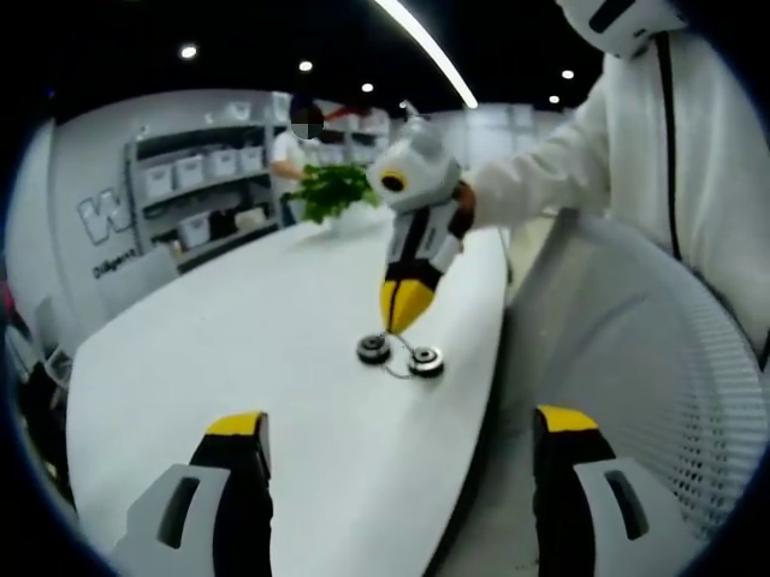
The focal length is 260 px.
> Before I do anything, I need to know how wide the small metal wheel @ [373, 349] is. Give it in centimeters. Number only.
4
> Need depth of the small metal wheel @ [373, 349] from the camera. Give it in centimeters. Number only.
31
